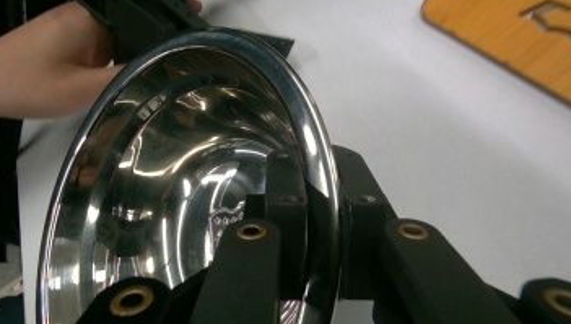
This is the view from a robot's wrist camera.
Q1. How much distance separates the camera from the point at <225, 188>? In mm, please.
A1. 170 millimeters

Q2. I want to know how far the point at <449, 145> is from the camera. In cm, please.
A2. 16.3 centimeters

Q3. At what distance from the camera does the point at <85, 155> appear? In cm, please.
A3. 17.4 centimeters

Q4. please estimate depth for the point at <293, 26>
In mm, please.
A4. 242 millimeters

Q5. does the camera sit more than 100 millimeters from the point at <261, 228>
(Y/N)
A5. N

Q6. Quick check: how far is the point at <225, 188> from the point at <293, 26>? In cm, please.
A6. 13.2 centimeters

